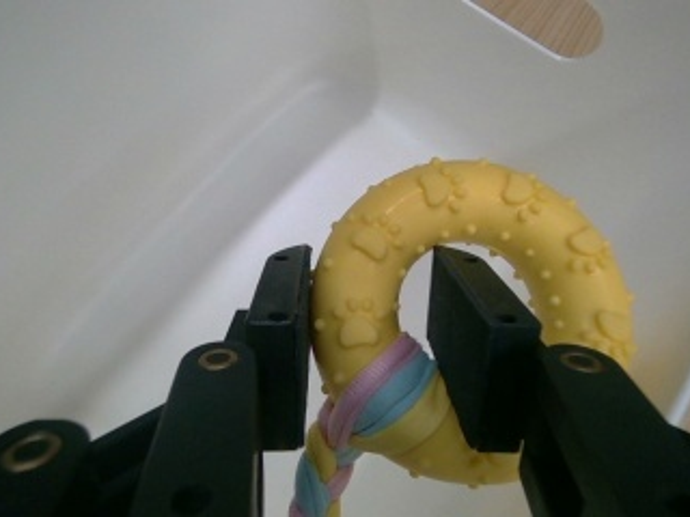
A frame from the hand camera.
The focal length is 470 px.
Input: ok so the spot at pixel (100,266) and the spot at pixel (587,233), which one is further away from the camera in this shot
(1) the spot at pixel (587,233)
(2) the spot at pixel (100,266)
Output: 2
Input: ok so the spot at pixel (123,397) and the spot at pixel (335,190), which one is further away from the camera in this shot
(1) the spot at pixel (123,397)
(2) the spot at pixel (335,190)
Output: 2
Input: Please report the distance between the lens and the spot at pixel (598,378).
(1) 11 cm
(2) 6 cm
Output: 2
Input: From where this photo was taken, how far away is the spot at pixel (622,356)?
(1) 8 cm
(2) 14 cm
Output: 1
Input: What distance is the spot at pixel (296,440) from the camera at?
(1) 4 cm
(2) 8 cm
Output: 2
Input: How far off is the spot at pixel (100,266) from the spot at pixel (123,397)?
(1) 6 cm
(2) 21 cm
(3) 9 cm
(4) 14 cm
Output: 1
